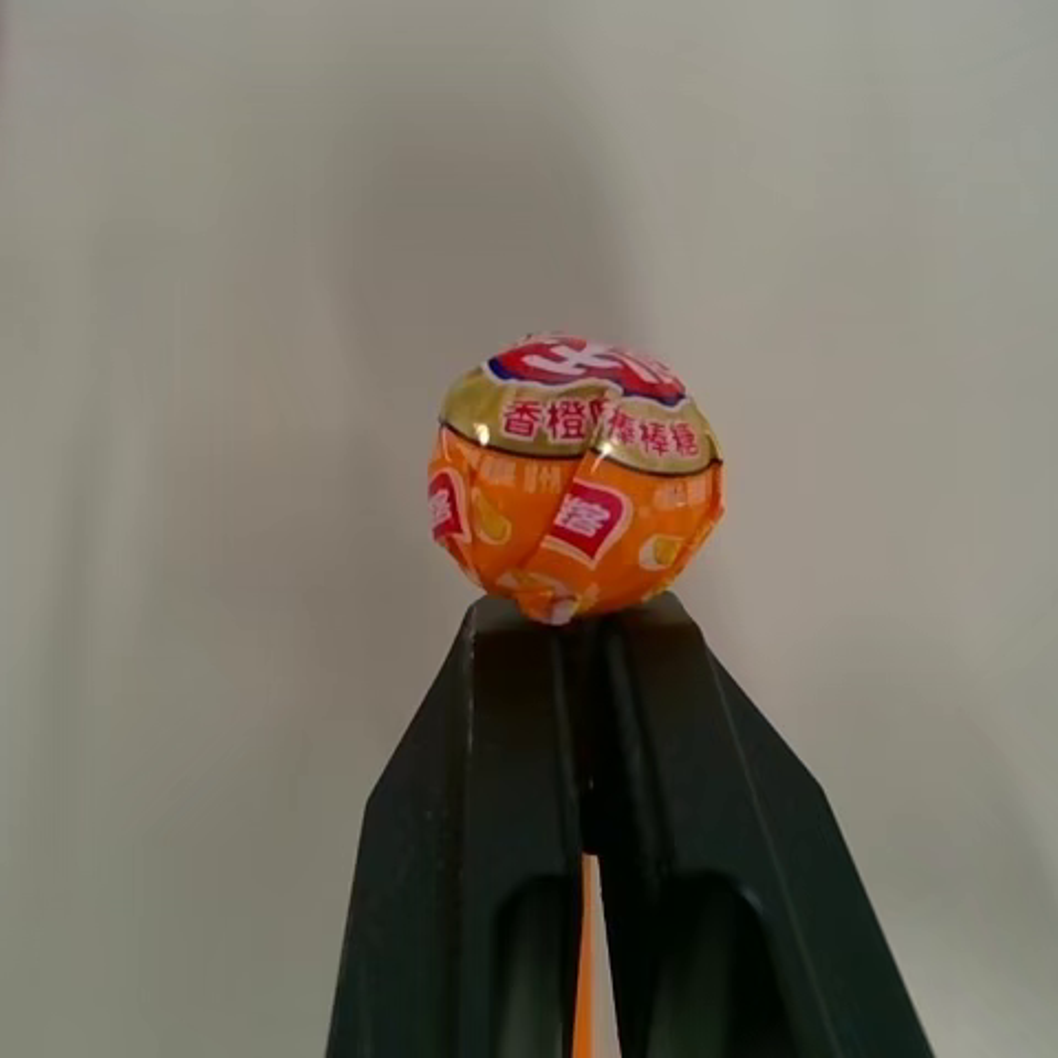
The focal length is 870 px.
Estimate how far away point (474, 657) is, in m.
0.075
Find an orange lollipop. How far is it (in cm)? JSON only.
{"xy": [574, 490], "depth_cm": 7.3}
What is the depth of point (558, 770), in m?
0.063
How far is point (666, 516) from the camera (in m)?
0.075
